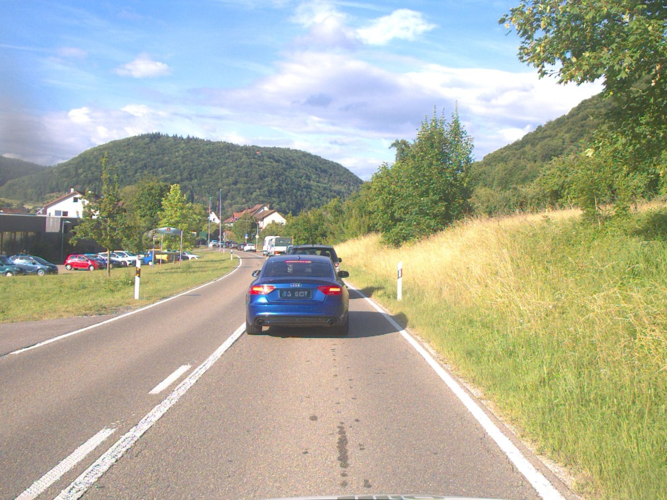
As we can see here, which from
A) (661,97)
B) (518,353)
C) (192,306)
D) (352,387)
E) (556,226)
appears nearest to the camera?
(352,387)

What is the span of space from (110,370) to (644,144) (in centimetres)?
939

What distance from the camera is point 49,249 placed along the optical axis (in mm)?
79643

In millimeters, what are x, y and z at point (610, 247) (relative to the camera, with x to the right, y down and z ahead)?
(6465, -53, 15534)

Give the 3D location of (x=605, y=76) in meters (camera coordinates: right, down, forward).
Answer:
(3.99, -2.42, 9.74)

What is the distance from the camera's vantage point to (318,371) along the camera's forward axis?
8475 millimetres

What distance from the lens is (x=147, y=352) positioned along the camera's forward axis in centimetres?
993

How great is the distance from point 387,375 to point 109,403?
10.6ft

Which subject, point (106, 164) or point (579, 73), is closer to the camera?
point (579, 73)

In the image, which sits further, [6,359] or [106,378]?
[6,359]

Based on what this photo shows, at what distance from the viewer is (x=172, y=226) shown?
237 feet

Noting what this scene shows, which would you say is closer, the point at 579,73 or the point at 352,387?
the point at 352,387

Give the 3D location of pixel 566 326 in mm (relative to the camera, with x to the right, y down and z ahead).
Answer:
(3682, 1145, 10526)

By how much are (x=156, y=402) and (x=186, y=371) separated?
5.65 feet

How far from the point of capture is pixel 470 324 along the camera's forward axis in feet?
39.7

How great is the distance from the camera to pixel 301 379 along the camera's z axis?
7.96m

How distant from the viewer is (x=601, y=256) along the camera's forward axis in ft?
49.6

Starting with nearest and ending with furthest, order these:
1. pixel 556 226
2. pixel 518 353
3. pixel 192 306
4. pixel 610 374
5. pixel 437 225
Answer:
pixel 610 374, pixel 518 353, pixel 192 306, pixel 556 226, pixel 437 225

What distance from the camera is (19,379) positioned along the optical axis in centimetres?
787

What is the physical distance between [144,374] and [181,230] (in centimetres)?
6376

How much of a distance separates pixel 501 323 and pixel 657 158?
3.83m

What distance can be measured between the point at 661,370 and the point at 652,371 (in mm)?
144

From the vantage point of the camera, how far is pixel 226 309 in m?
16.9
